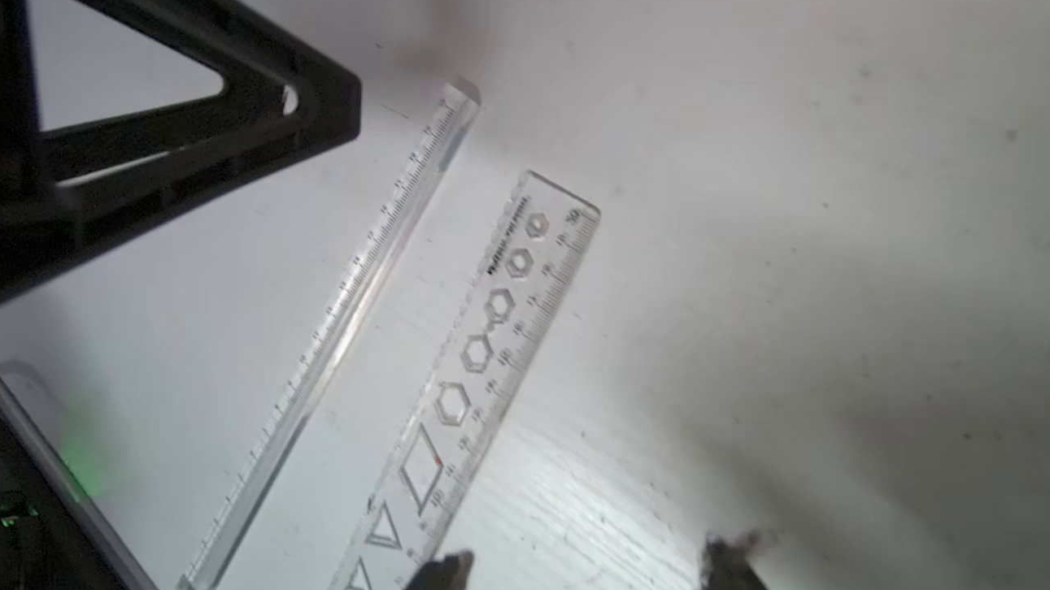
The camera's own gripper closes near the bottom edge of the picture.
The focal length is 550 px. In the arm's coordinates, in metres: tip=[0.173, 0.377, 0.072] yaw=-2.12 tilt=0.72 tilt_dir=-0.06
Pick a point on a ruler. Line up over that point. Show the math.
Ruler: at (546, 228)
Where the gripper would land: (663, 508)
Offset right in the image: about -0.035 m
Offset up in the image: about 0.077 m
Image right, in the arm's axes = (cos(yaw), sin(yaw)) = (cos(-2.12), sin(-2.12)) = (-0.522, -0.853)
Image up, in the arm's axes = (-sin(yaw), cos(yaw)) = (0.853, -0.522)
Move = offset right * image right + offset up * image up = -0.035 * (-0.522, -0.853) + 0.077 * (0.853, -0.522) = (0.084, -0.010) m
New position = tip + move = (0.173, 0.377) + (0.084, -0.010) = (0.257, 0.367) m
Length of the move = sqrt(0.084^2 + (-0.010)^2) = 0.085 m
Already lined up (within 0.02 m)? 0.085 >= 0.02, so no
